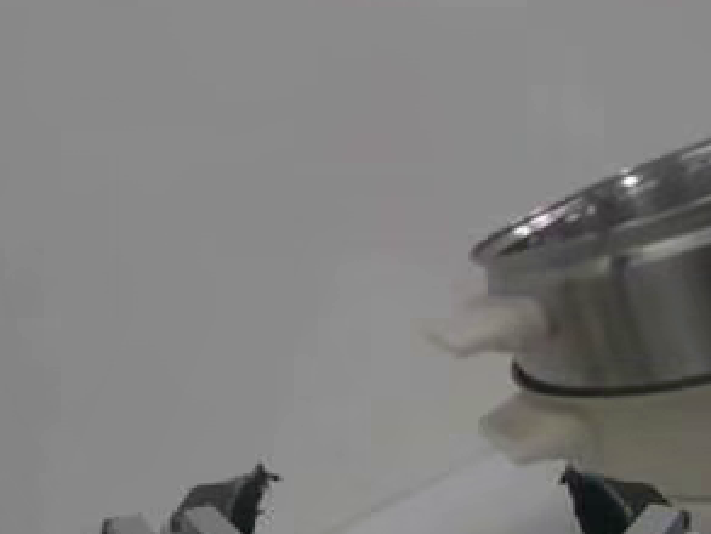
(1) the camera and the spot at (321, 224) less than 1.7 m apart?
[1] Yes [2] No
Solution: [1]
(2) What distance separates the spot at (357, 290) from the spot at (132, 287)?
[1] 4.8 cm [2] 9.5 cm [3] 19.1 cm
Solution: [3]
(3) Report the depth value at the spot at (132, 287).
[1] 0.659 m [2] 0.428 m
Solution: [1]
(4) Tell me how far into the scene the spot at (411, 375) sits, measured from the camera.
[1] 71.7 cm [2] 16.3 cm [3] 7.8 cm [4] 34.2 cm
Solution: [1]
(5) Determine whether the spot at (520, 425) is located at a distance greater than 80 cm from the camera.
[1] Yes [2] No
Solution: [2]
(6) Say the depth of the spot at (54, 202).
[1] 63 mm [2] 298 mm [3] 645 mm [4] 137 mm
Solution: [3]
